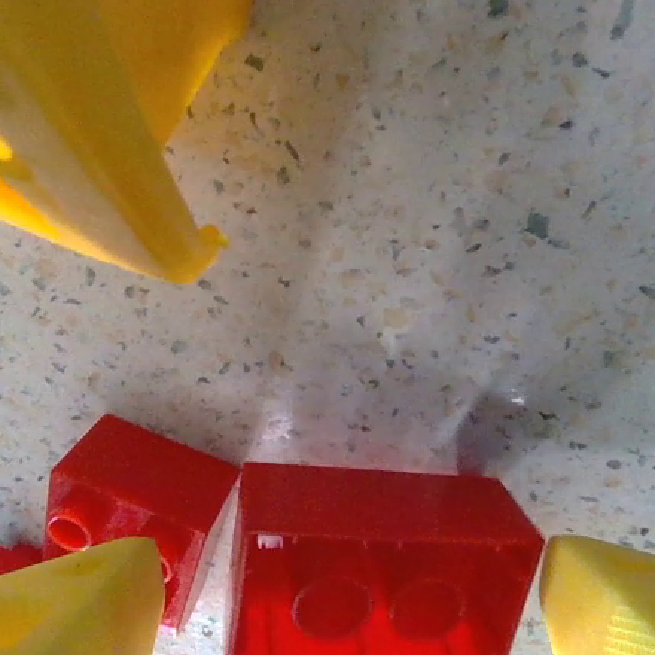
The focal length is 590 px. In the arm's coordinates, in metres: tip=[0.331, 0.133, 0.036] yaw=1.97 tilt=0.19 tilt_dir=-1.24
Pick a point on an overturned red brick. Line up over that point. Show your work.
Overturned red brick: at (377, 582)
Going straight down, the gripper lands at: (350, 566)
Error right in the image ~ 0.005 m
Error up in the image ~ -0.002 m
Image right, in the arm's axes = (cos(yaw), sin(yaw)) = (cos(1.97), sin(1.97)) = (-0.389, 0.921)
Image up, in the arm's axes = (-sin(yaw), cos(yaw)) = (-0.921, -0.389)
Move = error right * image right + error up * image up = 0.005 * (-0.389, 0.921) + (-0.002) * (-0.921, -0.389) = (0.000, 0.005) m
Target = tip + move = (0.331, 0.133) + (0.000, 0.005) = (0.331, 0.138) m
Length of the move = sqrt(0.000**2 + 0.005**2) = 0.005 m
Lined up already (within 0.02 m)? 0.005 < 0.02, so yes
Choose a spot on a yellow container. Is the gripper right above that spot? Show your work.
Yellow container: at (57, 121)
Going straight down, the gripper lands at: (350, 566)
Error right in the image ~ -0.016 m
Error up in the image ~ 0.068 m
Image right, in the arm's axes = (cos(yaw), sin(yaw)) = (cos(1.97), sin(1.97)) = (-0.389, 0.921)
Image up, in the arm's axes = (-sin(yaw), cos(yaw)) = (-0.921, -0.389)
Move = error right * image right + error up * image up = -0.016 * (-0.389, 0.921) + 0.068 * (-0.921, -0.389) = (-0.056, -0.041) m
Target = tip + move = (0.331, 0.133) + (-0.056, -0.041) = (0.275, 0.092) m
Length of the move = sqrt((-0.056)**2 + (-0.041)**2) = 0.069 m
Lined up (within 0.02 m)? 0.069 >= 0.02, so no
